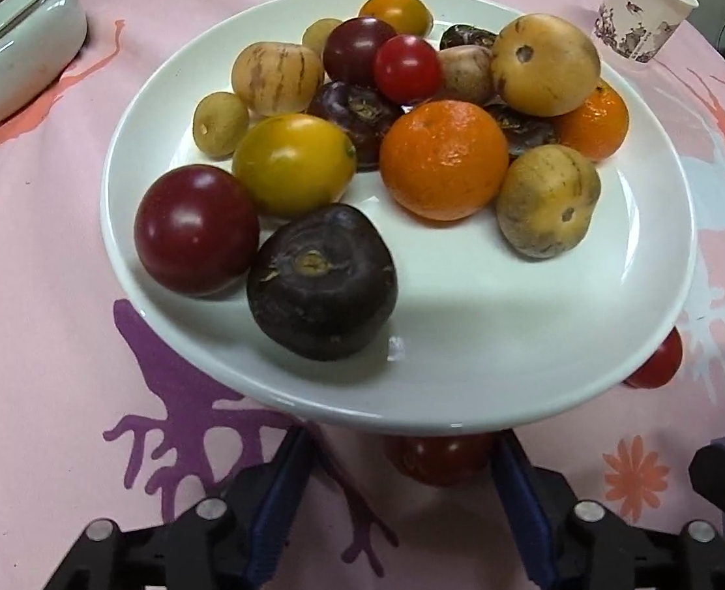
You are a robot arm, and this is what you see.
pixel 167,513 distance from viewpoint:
111 mm
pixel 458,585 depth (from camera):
103 mm
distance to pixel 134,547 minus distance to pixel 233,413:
-61 mm
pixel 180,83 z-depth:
165 mm
